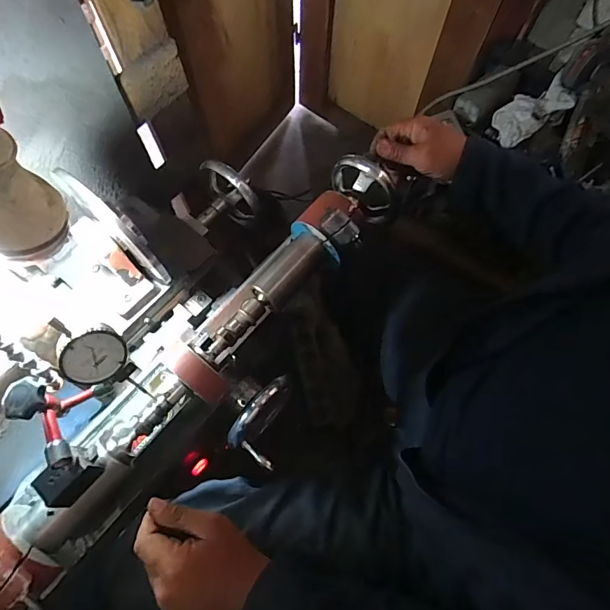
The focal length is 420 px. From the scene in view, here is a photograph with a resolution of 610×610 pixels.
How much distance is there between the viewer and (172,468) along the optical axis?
0.684 metres

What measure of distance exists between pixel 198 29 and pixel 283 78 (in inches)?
16.15

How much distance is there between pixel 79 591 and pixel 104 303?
73.5cm

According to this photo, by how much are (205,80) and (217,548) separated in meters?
1.153

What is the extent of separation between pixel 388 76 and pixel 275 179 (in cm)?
47.5

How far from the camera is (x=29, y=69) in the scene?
0.569 metres

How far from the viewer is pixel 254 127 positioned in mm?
1430

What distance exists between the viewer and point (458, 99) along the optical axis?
84.8cm

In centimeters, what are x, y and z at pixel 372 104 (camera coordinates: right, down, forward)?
(23.0, -68.4, 141.4)

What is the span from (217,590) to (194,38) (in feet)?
3.748

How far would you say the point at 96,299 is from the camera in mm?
602

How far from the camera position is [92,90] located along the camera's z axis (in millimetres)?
656

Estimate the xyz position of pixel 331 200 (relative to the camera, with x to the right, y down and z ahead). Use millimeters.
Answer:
(33, -129, 514)

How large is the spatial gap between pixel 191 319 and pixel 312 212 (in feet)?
0.877

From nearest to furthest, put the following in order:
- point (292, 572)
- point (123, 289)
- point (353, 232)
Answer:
point (292, 572) → point (353, 232) → point (123, 289)

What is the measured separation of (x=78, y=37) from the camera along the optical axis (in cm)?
59.5

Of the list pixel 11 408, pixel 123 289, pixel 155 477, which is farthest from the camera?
pixel 155 477

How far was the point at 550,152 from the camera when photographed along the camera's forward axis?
0.815m

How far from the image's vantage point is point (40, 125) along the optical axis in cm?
62.4

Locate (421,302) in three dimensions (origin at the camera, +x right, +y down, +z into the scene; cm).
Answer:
(16.7, -0.4, 59.9)

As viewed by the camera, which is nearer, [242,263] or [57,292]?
[57,292]

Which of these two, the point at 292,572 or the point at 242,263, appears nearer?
the point at 292,572
